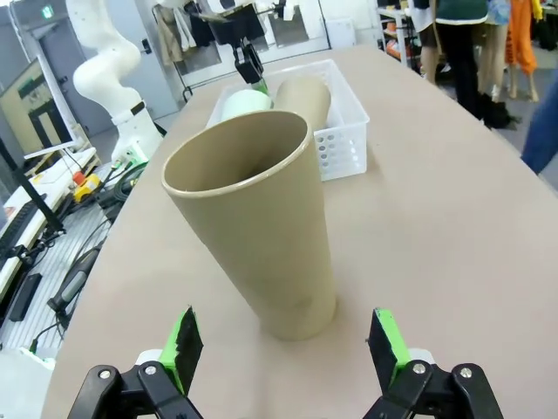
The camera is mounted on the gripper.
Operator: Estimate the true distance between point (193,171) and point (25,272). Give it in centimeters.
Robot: Going straight from point (193,171) to point (25,272) covers 87.5 centimeters.
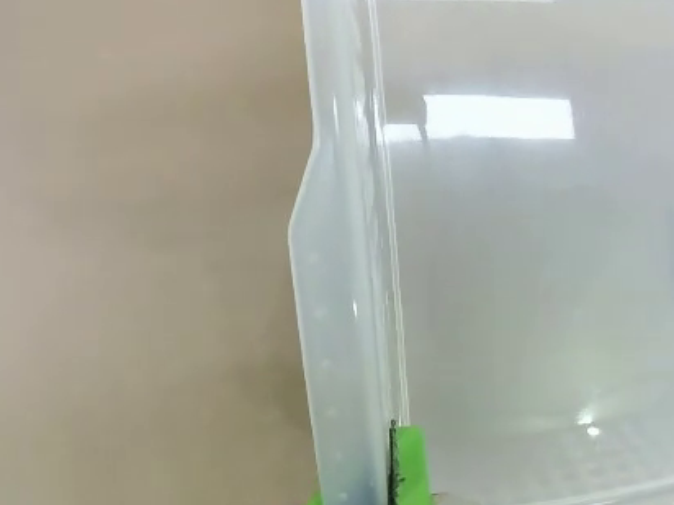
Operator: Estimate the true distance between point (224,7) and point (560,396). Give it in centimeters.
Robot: Going straight from point (224,7) to point (560,396) covers 17.0 centimeters.
